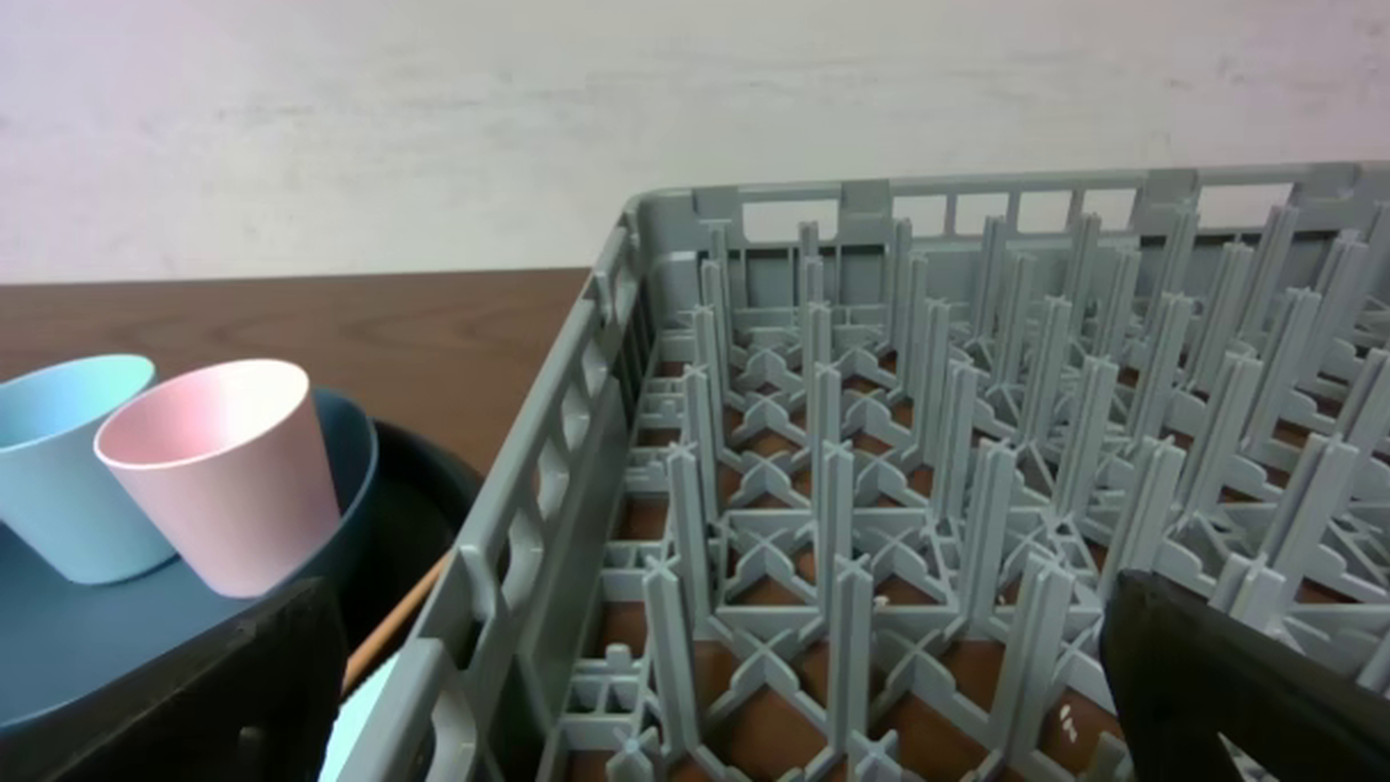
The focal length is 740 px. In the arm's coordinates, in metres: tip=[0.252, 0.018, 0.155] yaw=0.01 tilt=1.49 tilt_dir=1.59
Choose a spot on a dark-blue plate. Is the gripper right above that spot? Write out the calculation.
Dark-blue plate: at (138, 643)
Going straight down, the gripper lands: below the image
Gap right in the image ≈ -0.256 m
Gap up in the image ≈ 0.140 m
Image right, in the arm's axes = (cos(yaw), sin(yaw)) = (cos(0.01), sin(0.01)) = (1.000, 0.010)
Image up, in the arm's axes = (-sin(yaw), cos(yaw)) = (-0.010, 1.000)
Move = gap right × image right + gap up × image up = -0.256 × (1.000, 0.010) + 0.140 × (-0.010, 1.000) = (-0.257, 0.137) m
Goal = tip + move = (0.252, 0.018) + (-0.257, 0.137) = (-0.005, 0.155) m
Length of the move = √((-0.257)² + 0.137²) = 0.291 m
Lined up (within 0.02 m)? 0.291 ≥ 0.02, so no
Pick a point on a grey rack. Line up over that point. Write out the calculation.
Grey rack: at (961, 417)
Going straight down, the gripper lands: below the image
Gap right in the image ≈ 0.090 m
Gap up in the image ≈ 0.200 m
Image right, in the arm's axes = (cos(yaw), sin(yaw)) = (cos(0.01), sin(0.01)) = (1.000, 0.010)
Image up, in the arm's axes = (-sin(yaw), cos(yaw)) = (-0.010, 1.000)
Move = gap right × image right + gap up × image up = 0.090 × (1.000, 0.010) + 0.200 × (-0.010, 1.000) = (0.088, 0.201) m
Goal = tip + move = (0.252, 0.018) + (0.088, 0.201) = (0.340, 0.219) m
Length of the move = √(0.088² + 0.201²) = 0.219 m
Lined up to begin with (within 0.02 m)? 0.219 ≥ 0.02, so no
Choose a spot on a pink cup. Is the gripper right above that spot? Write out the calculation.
Pink cup: at (218, 497)
Going straight down, the gripper lands: below the image
Gap right in the image ≈ -0.201 m
Gap up in the image ≈ 0.151 m
Image right, in the arm's axes = (cos(yaw), sin(yaw)) = (cos(0.01), sin(0.01)) = (1.000, 0.010)
Image up, in the arm's axes = (-sin(yaw), cos(yaw)) = (-0.010, 1.000)
Move = gap right × image right + gap up × image up = -0.201 × (1.000, 0.010) + 0.151 × (-0.010, 1.000) = (-0.203, 0.149) m
Goal = tip + move = (0.252, 0.018) + (-0.203, 0.149) = (0.049, 0.167) m
Length of the move = √((-0.203)² + 0.149²) = 0.252 m
Lined up (within 0.02 m)? 0.252 ≥ 0.02, so no
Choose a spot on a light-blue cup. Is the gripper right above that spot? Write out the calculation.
Light-blue cup: at (65, 490)
Going straight down, the gripper lands: below the image
Gap right in the image ≈ -0.280 m
Gap up in the image ≈ 0.169 m
Image right, in the arm's axes = (cos(yaw), sin(yaw)) = (cos(0.01), sin(0.01)) = (1.000, 0.010)
Image up, in the arm's axes = (-sin(yaw), cos(yaw)) = (-0.010, 1.000)
Move = gap right × image right + gap up × image up = -0.280 × (1.000, 0.010) + 0.169 × (-0.010, 1.000) = (-0.282, 0.166) m
Goal = tip + move = (0.252, 0.018) + (-0.282, 0.166) = (-0.030, 0.184) m
Length of the move = √((-0.282)² + 0.166²) = 0.327 m
Lined up (within 0.02 m)? 0.327 ≥ 0.02, so no
